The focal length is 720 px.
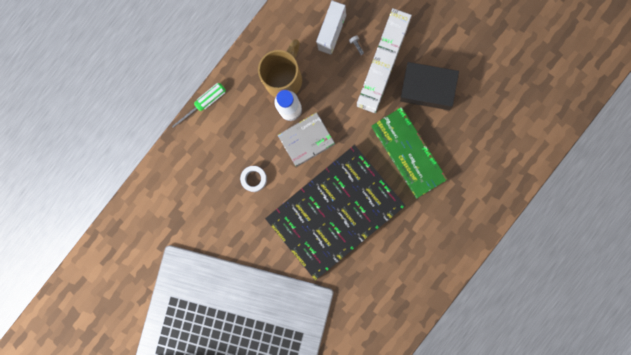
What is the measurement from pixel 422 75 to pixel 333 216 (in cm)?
31.3

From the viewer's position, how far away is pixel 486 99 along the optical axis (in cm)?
138.2

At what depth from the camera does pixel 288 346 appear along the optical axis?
1.36 metres

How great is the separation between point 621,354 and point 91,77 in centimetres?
188.0

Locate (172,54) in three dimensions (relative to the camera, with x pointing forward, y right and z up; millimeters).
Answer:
(2355, -464, 400)

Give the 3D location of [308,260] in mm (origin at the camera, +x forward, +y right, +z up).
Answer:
(1357, -14, -155)

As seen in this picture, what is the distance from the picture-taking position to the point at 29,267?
2.33 metres

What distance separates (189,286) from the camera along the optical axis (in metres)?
1.38

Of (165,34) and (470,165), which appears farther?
(165,34)

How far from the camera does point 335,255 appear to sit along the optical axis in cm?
135.4

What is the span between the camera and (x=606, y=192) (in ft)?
7.34

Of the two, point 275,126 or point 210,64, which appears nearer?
point 275,126

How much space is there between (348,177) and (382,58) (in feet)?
0.76

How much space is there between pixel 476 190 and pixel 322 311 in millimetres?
369

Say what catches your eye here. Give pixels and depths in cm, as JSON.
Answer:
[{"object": "box", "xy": [331, 27], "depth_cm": 134.2}, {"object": "mug", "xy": [281, 70], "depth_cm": 140.7}, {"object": "bottle", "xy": [288, 105], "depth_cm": 128.4}, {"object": "book", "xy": [334, 212], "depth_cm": 136.0}]

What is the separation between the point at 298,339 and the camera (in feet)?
4.45

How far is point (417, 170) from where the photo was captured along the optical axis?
1355mm

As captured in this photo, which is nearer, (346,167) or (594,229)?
(346,167)
